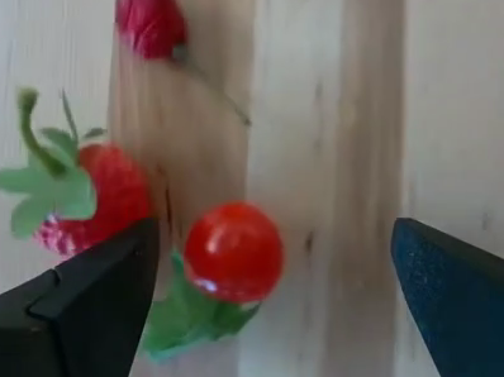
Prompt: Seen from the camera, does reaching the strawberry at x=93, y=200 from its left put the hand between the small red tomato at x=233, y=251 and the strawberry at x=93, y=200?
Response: No.

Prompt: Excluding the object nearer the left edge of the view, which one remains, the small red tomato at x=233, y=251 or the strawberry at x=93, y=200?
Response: The small red tomato.

